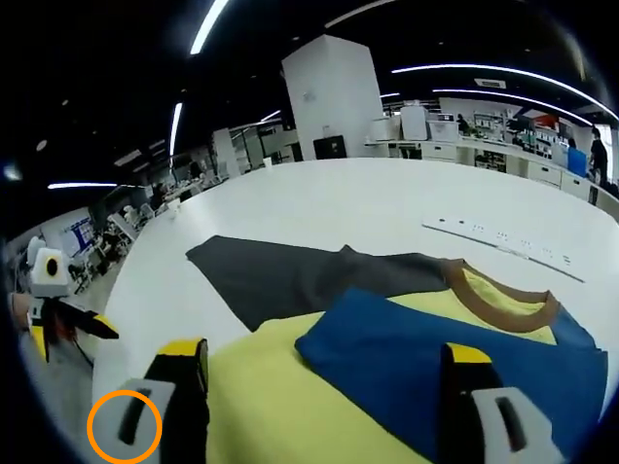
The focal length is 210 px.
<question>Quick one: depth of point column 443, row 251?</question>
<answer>Point column 443, row 251 has a depth from the camera of 21.3 cm.</answer>
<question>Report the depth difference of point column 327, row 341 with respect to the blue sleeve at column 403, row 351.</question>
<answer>Measured from the camera, point column 327, row 341 sits behind the blue sleeve at column 403, row 351 by 2.5 cm.</answer>
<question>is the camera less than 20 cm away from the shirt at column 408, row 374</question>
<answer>yep</answer>
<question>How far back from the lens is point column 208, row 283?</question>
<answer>Point column 208, row 283 appears at a camera distance of 26.2 cm.</answer>
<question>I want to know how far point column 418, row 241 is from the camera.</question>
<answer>The distance from the camera to point column 418, row 241 is 24.5 cm.</answer>
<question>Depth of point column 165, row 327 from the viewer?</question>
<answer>The camera's distance to point column 165, row 327 comes out to 19.2 cm.</answer>
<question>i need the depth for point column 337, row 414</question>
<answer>Along the camera's viewing axis, point column 337, row 414 is 8.9 cm out.</answer>
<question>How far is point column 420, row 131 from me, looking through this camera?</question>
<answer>From the viewpoint of this photo, point column 420, row 131 is 172.7 cm away.</answer>
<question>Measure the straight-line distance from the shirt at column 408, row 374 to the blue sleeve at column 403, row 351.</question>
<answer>The shirt at column 408, row 374 and the blue sleeve at column 403, row 351 are 1.9 cm apart.</answer>
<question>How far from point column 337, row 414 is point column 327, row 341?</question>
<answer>Point column 327, row 341 and point column 337, row 414 sit about 6.0 cm from each other.</answer>
